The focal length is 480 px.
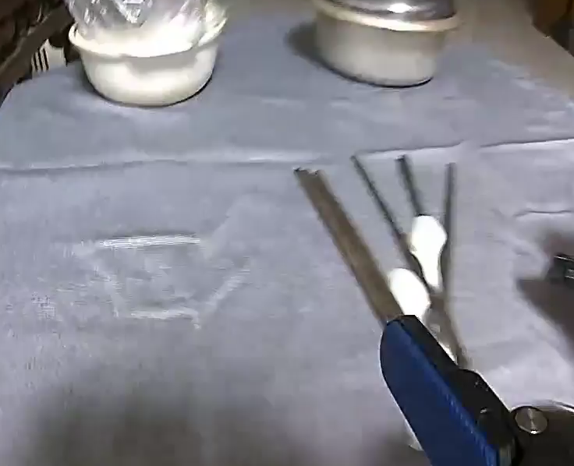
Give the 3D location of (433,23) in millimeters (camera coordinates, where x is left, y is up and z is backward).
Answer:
(-120, 154, -332)

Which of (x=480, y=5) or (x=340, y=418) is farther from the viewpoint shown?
(x=480, y=5)

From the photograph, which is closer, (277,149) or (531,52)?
(277,149)

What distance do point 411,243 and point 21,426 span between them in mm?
213

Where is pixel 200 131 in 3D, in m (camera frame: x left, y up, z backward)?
(0.056, 0.067, -0.306)

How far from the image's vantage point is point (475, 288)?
24.4 cm

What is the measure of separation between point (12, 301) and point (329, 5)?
11.85 inches

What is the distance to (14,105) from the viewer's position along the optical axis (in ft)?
1.01

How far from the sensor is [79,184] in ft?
0.86

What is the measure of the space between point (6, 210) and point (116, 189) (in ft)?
0.22

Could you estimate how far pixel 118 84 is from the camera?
307 mm

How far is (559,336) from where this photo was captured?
8.92 inches

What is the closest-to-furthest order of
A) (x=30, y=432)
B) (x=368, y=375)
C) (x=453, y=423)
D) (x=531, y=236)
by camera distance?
(x=453, y=423) < (x=30, y=432) < (x=368, y=375) < (x=531, y=236)

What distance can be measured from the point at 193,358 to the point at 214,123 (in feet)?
0.56

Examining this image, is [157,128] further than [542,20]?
No

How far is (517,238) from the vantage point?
27.1 centimetres

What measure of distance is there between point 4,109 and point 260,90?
0.645 ft

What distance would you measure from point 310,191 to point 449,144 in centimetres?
11.8

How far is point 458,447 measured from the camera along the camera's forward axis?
8.1 cm

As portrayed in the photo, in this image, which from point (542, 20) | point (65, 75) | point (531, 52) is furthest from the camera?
point (542, 20)

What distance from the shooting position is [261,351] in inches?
8.25

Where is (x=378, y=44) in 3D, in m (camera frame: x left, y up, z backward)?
(-0.075, 0.140, -0.343)

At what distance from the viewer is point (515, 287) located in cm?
24.6
